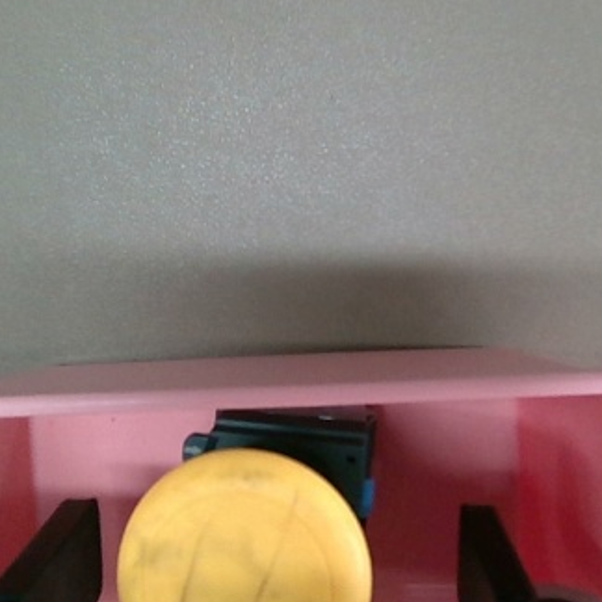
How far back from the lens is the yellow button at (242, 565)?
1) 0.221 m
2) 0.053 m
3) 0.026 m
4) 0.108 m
4)
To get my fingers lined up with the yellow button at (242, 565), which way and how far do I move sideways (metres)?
0.003 m to the left
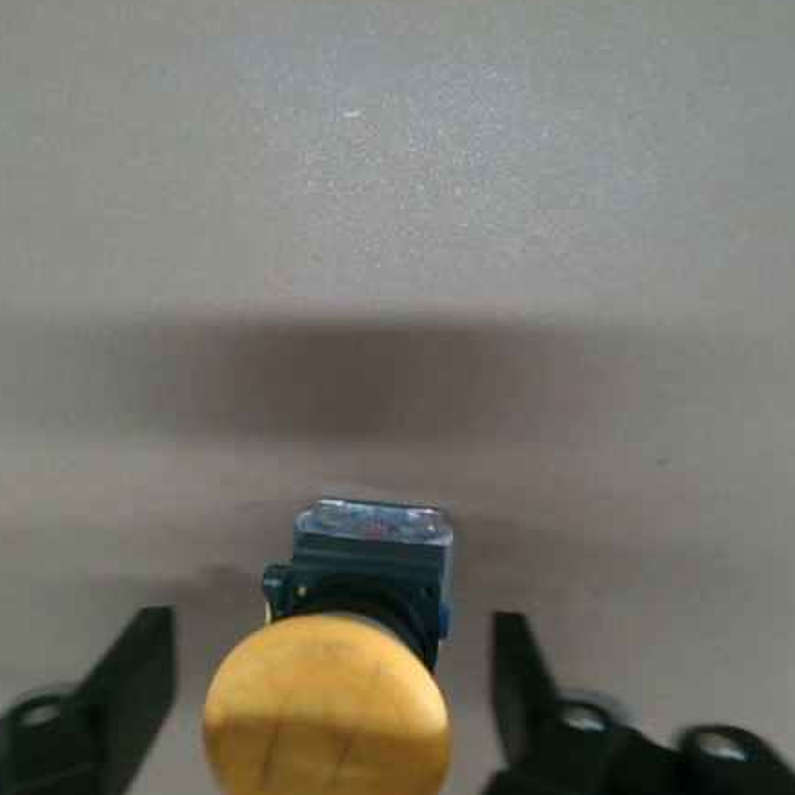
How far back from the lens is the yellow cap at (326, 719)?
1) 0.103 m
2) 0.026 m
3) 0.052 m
1)
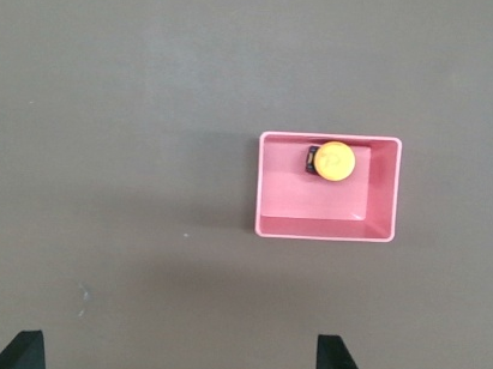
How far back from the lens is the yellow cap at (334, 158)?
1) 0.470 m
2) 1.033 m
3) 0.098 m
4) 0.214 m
1)
